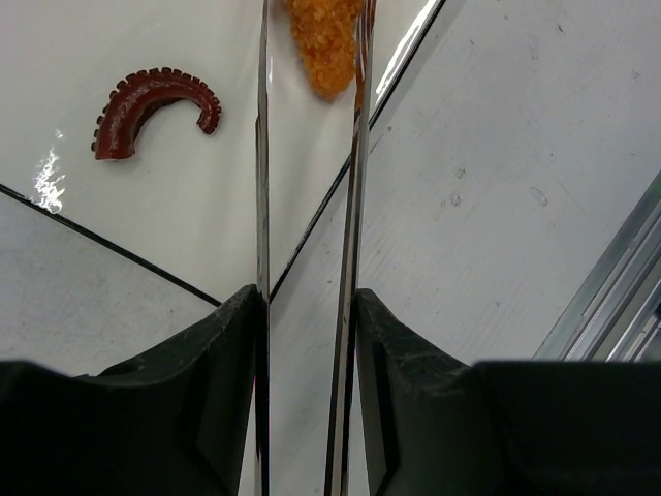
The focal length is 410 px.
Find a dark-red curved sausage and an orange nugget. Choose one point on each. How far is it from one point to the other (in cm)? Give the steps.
Dark-red curved sausage: at (150, 103), depth ≈ 18.7 cm
Orange nugget: at (325, 47), depth ≈ 18.9 cm
Difference in the image plane ≈ 8.6 cm
Depth difference = 18.9 − 18.7 = 0.2 cm
Distance = √(difference in the image plane² + depth difference²) = √(8.6² + 0.2²) = 8.6 cm
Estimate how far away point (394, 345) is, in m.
0.091
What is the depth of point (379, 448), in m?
0.086
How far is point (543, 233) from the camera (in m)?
0.243
